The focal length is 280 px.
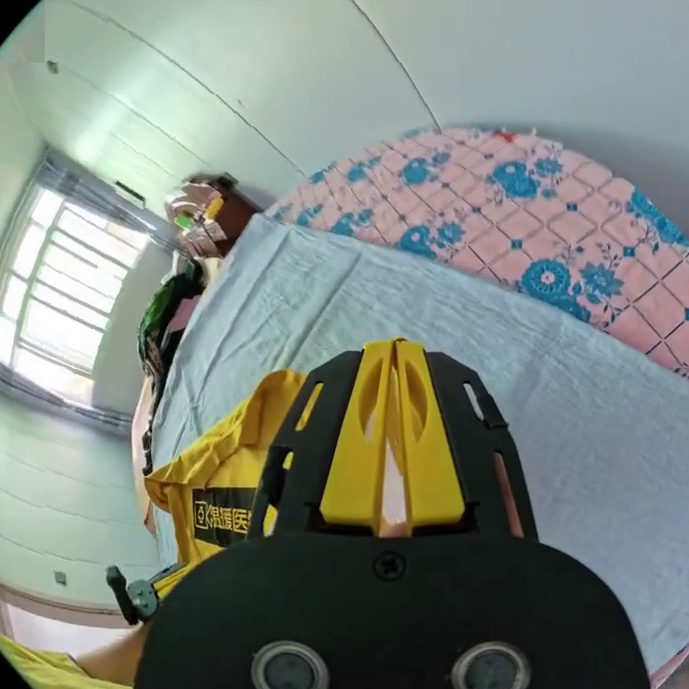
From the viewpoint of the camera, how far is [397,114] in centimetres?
47.8

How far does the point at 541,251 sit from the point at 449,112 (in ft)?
1.278

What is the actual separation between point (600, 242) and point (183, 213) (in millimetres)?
2613

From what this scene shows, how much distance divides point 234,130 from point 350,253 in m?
0.797

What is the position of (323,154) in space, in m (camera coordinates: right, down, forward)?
(-0.083, -0.565, 0.734)

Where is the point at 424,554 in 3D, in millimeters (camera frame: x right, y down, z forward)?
(14, 41, 43)

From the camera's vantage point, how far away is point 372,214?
1.504 feet

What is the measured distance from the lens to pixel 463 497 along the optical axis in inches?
2.24

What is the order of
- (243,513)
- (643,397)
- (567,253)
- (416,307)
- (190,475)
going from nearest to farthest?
(643,397), (567,253), (416,307), (243,513), (190,475)

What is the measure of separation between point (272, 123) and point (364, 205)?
1.683 feet

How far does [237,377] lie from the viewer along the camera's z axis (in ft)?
1.823

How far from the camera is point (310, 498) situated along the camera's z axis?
6.3cm

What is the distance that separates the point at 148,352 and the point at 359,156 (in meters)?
1.771

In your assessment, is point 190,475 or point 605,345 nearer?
point 605,345

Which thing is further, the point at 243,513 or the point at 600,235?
the point at 243,513

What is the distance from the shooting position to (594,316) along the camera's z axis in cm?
18.3

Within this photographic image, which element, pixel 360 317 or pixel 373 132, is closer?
pixel 360 317

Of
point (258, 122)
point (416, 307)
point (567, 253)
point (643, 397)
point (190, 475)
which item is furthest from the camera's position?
point (258, 122)

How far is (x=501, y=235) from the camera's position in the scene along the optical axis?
278 mm

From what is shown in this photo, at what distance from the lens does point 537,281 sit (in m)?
0.231

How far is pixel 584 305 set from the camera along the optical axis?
19.3 cm

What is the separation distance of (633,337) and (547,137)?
1.234 feet

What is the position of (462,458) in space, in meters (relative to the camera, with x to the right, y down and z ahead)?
(0.031, 0.031, 0.065)
